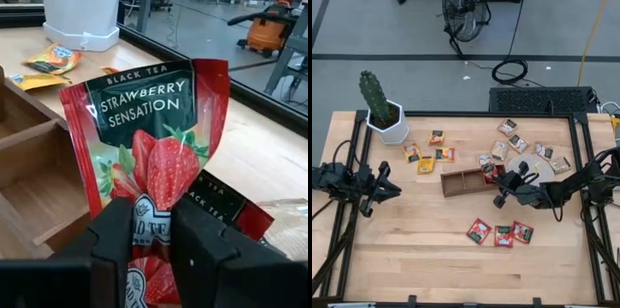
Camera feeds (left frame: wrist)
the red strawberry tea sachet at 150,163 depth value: 9.8 cm
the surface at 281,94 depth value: 263.4 cm
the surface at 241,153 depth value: 29.5 cm
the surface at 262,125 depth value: 35.4 cm
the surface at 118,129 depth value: 10.4 cm
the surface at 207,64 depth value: 10.7 cm
